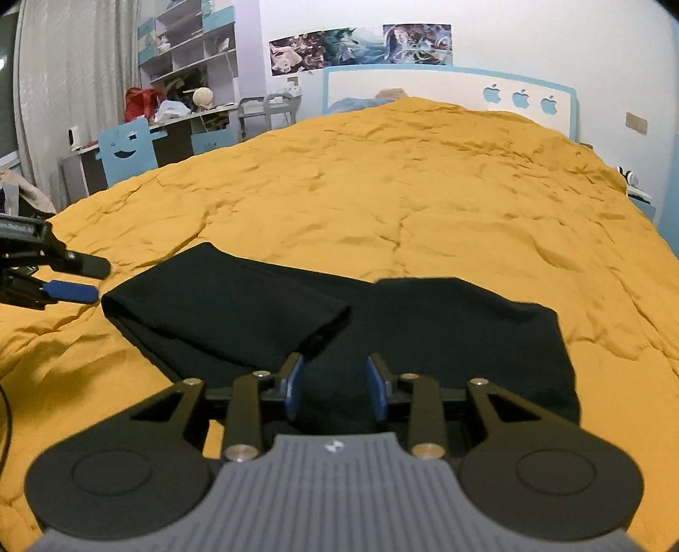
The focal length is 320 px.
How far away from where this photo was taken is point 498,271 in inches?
14.10

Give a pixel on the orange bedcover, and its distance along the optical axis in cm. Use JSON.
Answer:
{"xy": [403, 183], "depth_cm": 69.5}

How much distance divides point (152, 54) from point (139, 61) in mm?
196

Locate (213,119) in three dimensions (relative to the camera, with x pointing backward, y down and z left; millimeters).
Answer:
(-1831, -1119, 847)

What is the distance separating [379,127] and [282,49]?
4.090ft

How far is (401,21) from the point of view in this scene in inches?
53.77

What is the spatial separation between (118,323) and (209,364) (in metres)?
0.142

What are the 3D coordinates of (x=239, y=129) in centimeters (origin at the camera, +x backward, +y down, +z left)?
(-176.6, -97.6, 61.9)

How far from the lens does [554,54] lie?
1074mm

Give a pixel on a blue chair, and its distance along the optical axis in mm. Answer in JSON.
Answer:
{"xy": [127, 149], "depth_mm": 1489}

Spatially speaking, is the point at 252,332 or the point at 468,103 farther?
the point at 468,103

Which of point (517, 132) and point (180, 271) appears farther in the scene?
point (517, 132)

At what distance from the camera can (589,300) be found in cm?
29.2

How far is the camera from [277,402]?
0.089 m

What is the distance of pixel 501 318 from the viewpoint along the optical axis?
0.248 m

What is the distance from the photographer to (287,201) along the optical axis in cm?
59.6

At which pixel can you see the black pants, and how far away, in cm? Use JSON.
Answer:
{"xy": [323, 323], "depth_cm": 26.9}

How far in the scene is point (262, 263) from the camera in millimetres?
389

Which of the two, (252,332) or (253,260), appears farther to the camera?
(253,260)

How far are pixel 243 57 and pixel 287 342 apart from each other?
7.176 feet
